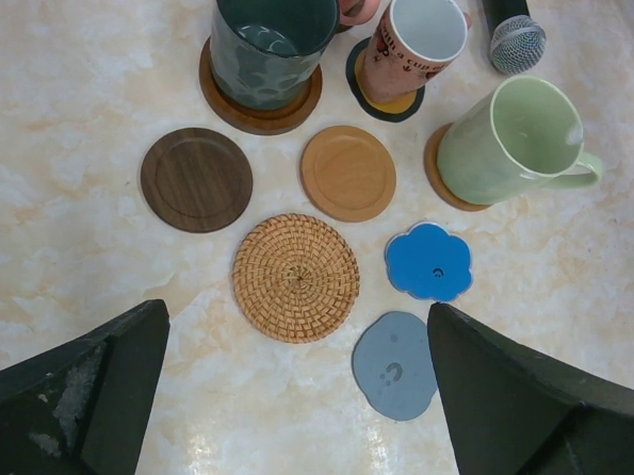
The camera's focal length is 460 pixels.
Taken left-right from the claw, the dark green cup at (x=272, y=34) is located 20 millimetres left.
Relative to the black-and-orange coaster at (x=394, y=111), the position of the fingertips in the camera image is lower.
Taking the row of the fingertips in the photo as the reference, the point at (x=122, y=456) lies below it.
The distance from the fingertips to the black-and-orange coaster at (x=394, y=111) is 346 millimetres.
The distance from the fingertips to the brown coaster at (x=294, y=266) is 234 millimetres.
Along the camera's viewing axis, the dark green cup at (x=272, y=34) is 399 millimetres out.
